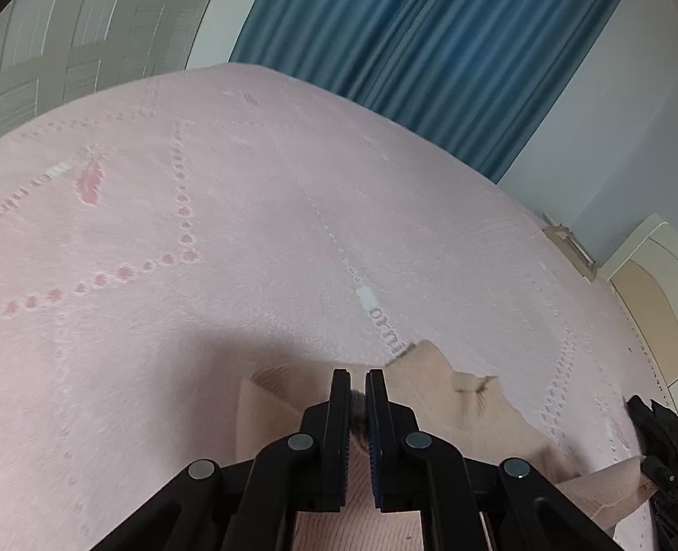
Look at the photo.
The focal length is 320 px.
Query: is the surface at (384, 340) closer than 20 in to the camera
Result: Yep.
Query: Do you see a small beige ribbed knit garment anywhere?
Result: Yep.
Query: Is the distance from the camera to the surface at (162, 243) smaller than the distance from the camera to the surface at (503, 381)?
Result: Yep.
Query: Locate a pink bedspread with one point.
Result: (206, 259)
